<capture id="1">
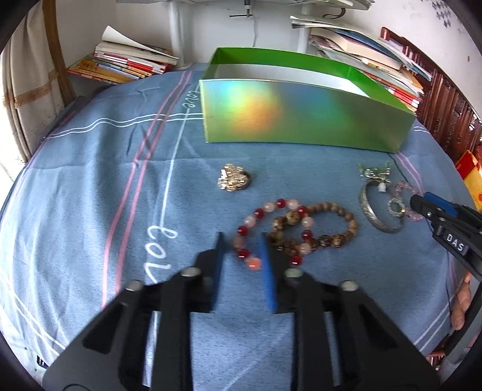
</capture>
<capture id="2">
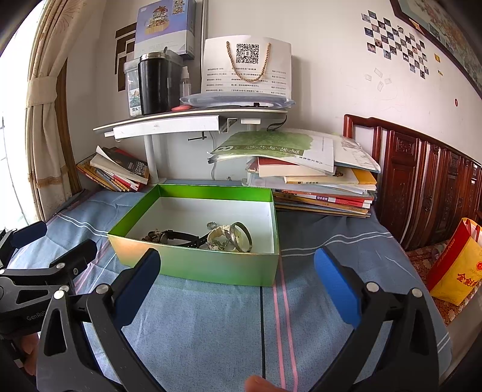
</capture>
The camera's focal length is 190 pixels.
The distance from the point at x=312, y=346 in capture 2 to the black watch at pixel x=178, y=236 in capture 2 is 29.9 cm.
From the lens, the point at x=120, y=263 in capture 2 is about 28.4 cm away.
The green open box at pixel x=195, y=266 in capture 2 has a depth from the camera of 24.7 cm.
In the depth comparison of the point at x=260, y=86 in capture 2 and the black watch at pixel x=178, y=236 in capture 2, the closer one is the black watch at pixel x=178, y=236 in capture 2.
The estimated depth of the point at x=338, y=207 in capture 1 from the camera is 14.4 cm.
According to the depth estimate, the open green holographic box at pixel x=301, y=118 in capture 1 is 16.8 cm from the camera.
